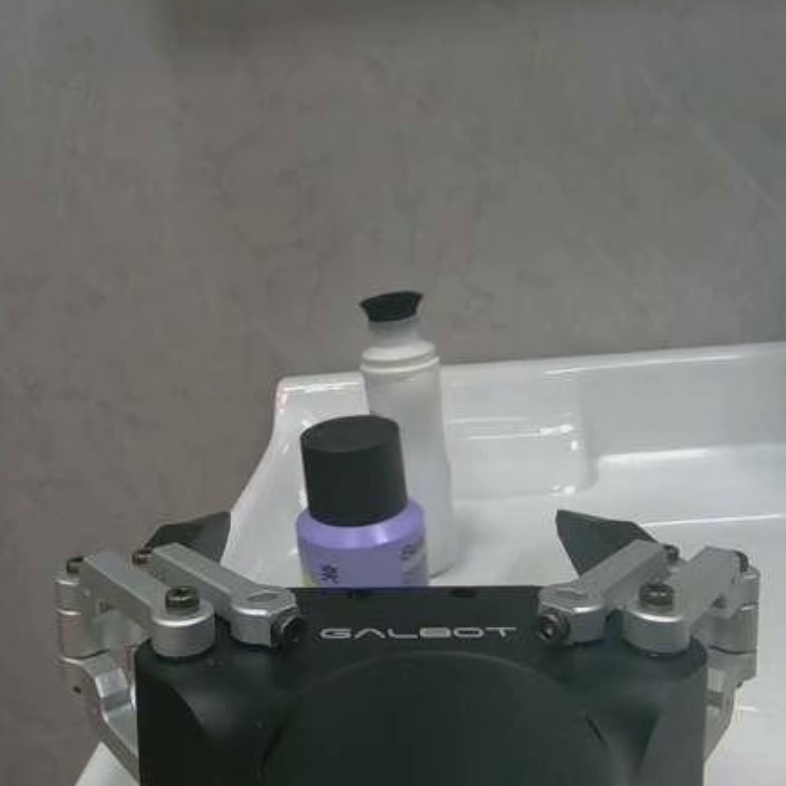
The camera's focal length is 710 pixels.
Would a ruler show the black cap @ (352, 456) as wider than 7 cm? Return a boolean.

false

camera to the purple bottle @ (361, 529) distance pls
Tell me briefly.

Depth: 23.2 cm.

